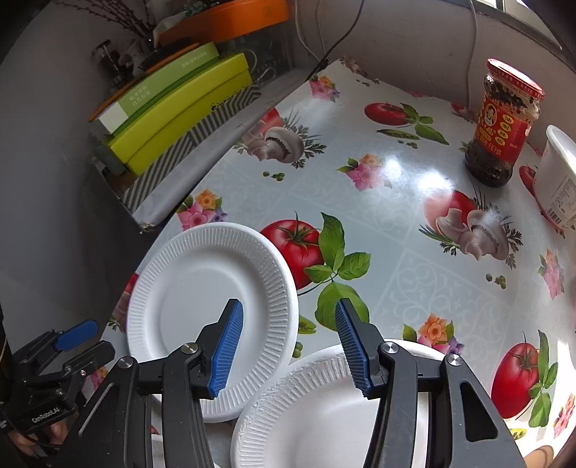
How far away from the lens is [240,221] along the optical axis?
22.3 cm

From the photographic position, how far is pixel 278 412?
114mm

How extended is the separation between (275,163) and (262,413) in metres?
0.242

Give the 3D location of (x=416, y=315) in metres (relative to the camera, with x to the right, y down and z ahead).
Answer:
(0.095, 0.059, 0.140)

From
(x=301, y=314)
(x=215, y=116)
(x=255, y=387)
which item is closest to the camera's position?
(x=255, y=387)

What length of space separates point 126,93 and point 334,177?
1.109ft

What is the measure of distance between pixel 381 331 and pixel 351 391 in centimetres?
4.8

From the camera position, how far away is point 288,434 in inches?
4.27

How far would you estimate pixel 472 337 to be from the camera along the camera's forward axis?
116 millimetres

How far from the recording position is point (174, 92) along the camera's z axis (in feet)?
0.864

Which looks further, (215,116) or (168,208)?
(215,116)

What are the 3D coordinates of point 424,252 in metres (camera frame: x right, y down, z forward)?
(0.113, 0.014, 0.162)

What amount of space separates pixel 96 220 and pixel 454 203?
43.70 inches

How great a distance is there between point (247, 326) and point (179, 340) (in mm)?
70

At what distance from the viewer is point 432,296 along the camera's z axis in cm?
14.3

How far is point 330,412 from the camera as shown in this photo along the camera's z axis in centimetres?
11.9

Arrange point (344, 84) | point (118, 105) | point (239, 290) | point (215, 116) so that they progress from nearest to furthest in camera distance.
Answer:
point (239, 290), point (118, 105), point (344, 84), point (215, 116)

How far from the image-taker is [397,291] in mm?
153

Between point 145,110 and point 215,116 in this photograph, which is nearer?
point 145,110

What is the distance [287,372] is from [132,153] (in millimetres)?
332

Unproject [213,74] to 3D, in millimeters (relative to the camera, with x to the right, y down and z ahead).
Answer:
(-121, -266, 293)

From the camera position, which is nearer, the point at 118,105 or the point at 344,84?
the point at 118,105

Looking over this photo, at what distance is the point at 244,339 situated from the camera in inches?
6.36
